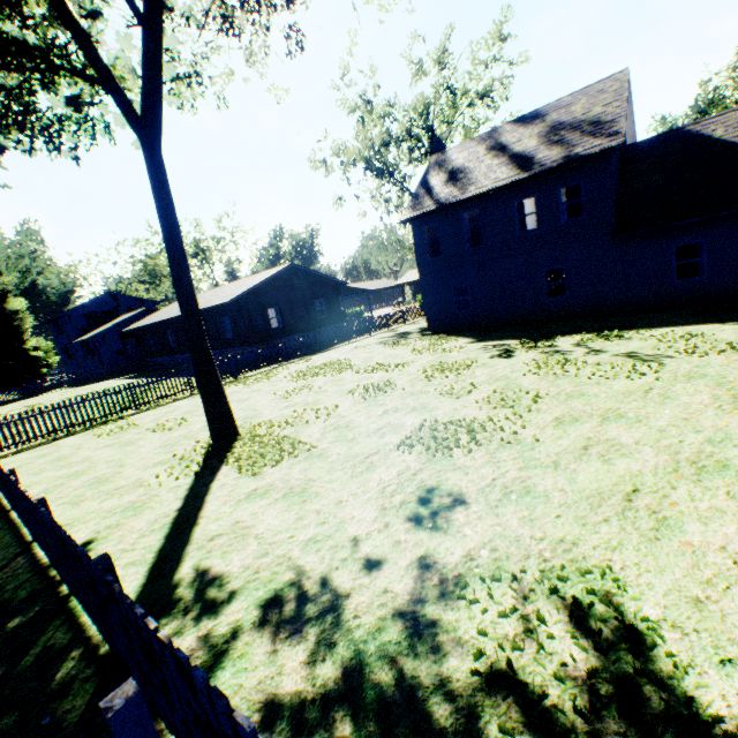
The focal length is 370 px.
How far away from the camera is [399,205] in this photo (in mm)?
41375

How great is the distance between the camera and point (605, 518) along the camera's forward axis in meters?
4.09

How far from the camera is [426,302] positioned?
2295 cm

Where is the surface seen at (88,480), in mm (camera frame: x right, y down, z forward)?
(-6617, 2622, 8695)

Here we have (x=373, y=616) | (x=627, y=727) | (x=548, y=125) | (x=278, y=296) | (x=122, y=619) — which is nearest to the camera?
(x=627, y=727)

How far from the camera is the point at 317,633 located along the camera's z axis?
337 centimetres

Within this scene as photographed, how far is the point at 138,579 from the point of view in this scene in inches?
183

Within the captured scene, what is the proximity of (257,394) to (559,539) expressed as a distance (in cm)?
1254

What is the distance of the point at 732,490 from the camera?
4.12m

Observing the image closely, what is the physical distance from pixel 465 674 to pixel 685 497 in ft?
10.7

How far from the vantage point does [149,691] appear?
2.80 metres

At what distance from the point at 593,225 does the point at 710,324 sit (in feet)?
24.0

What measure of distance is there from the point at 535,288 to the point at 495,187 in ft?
18.0

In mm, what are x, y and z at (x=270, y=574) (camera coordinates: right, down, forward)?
(-1139, 2377, 4262)

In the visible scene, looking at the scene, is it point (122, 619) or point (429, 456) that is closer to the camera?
point (122, 619)

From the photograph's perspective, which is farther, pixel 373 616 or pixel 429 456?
pixel 429 456

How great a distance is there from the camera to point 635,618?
2926mm

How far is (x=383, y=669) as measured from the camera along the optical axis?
2926mm

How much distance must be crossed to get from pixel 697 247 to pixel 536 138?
37.7 feet

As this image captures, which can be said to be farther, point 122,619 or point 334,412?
point 334,412

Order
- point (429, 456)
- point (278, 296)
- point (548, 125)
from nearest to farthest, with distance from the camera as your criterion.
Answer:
point (429, 456) < point (548, 125) < point (278, 296)

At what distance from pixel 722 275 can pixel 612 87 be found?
10.8m

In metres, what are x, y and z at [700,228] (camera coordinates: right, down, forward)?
(13.12, -5.54, 14.60)
